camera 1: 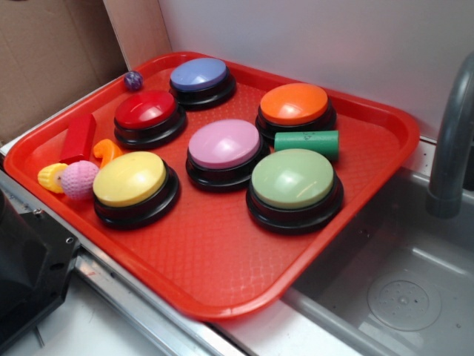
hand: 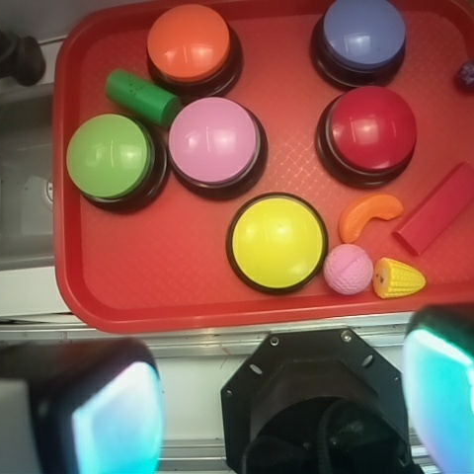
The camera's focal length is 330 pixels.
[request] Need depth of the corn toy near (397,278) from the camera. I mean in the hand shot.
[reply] 262 millimetres
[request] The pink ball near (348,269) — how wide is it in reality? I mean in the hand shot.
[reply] 40 millimetres
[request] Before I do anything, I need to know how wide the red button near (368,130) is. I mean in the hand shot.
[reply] 76 millimetres
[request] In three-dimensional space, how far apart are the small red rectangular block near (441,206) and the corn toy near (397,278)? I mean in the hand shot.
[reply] 78 millimetres
